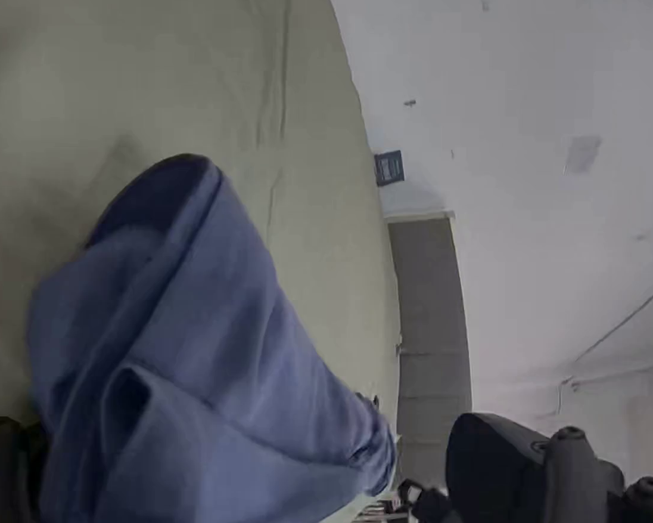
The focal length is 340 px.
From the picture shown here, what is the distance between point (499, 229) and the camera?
1686 millimetres

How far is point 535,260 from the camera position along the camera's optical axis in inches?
74.94

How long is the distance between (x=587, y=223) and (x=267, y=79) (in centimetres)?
201.5

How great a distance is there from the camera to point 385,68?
1005 mm

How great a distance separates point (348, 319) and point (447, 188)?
45.61 inches

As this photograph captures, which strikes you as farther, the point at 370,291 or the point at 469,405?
the point at 469,405

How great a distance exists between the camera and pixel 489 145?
4.070ft

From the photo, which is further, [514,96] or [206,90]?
[514,96]

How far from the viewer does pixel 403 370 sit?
1190 mm

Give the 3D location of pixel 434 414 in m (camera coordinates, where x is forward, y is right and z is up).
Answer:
(1.086, 0.392, -0.534)

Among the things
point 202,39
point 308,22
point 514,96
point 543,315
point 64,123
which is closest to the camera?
point 64,123

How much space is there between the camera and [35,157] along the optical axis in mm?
70

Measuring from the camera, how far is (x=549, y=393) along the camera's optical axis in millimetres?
3676

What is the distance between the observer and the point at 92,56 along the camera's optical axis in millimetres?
86

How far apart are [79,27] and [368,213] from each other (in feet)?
2.680

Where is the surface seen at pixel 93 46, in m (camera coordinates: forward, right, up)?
(0.086, -0.081, 0.079)

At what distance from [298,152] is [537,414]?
4.753 meters

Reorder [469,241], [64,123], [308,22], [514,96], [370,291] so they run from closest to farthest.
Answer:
[64,123], [308,22], [370,291], [514,96], [469,241]

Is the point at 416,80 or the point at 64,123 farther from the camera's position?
the point at 416,80

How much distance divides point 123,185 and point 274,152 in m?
0.162

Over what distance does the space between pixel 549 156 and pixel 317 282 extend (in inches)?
55.13

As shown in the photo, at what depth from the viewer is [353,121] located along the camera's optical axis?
2.554 ft

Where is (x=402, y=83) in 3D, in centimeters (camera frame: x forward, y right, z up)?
(104.7, 27.3, 60.8)
